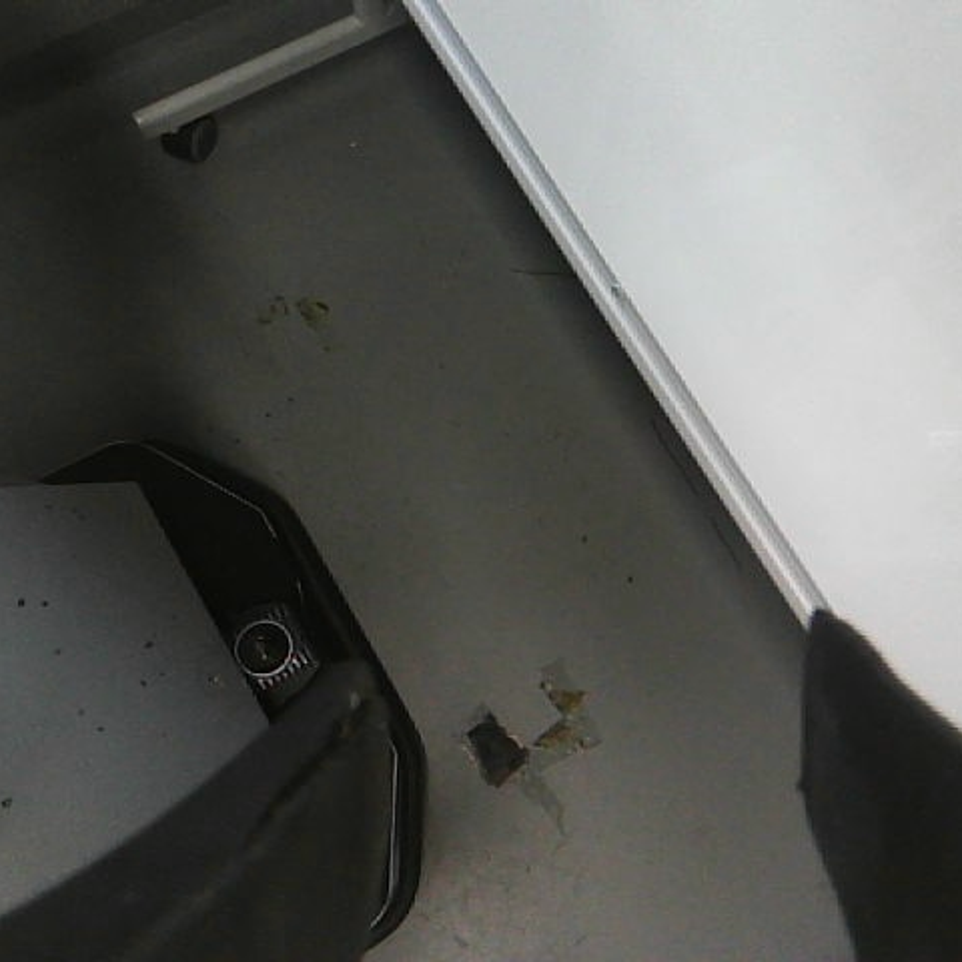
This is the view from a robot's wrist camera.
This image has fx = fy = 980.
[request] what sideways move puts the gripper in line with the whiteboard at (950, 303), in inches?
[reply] 4.8 in to the right
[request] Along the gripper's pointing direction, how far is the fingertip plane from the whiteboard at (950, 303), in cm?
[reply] 22.7 cm
